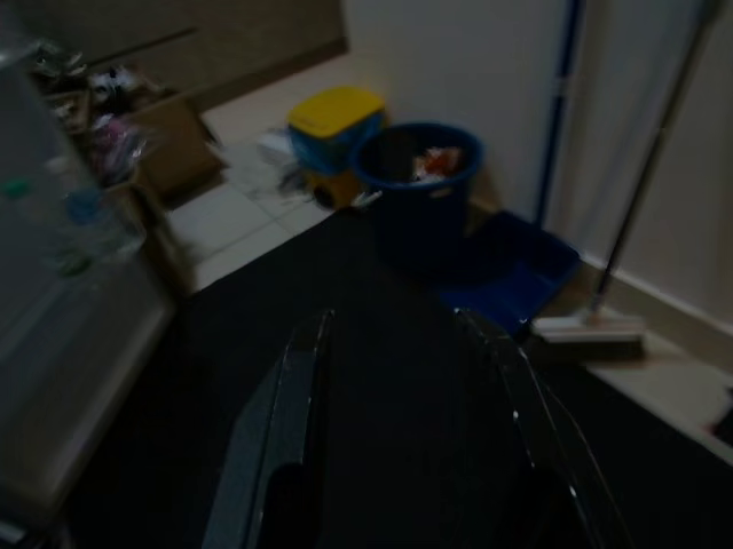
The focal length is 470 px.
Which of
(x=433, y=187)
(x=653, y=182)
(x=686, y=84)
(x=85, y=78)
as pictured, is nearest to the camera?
(x=686, y=84)

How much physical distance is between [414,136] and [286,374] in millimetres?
1102

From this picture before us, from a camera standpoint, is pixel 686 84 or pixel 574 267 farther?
pixel 574 267

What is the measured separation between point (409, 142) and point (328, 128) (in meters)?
0.219

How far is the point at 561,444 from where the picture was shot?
0.070 meters

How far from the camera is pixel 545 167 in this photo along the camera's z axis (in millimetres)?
910

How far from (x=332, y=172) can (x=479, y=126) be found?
0.417 meters

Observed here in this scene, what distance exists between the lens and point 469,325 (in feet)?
0.335

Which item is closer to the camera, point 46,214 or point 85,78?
point 46,214

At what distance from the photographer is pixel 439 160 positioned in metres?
1.065

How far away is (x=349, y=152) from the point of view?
122.5cm

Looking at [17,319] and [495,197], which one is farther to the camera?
[495,197]

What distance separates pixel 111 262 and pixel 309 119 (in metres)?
0.647

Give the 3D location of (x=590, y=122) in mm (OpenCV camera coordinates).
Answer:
(391, -264, 815)

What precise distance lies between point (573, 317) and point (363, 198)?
51.8 cm

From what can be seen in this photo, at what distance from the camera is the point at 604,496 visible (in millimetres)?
64

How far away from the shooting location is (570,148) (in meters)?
0.872

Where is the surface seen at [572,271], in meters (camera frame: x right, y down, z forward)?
(0.421, -0.002, 0.961)

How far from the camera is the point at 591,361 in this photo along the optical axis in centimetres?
91.8

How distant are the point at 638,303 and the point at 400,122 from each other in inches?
28.46

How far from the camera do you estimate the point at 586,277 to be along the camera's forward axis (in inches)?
39.10

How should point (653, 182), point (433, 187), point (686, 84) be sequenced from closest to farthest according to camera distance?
1. point (686, 84)
2. point (653, 182)
3. point (433, 187)

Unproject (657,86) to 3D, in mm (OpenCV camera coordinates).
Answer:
(436, -281, 693)
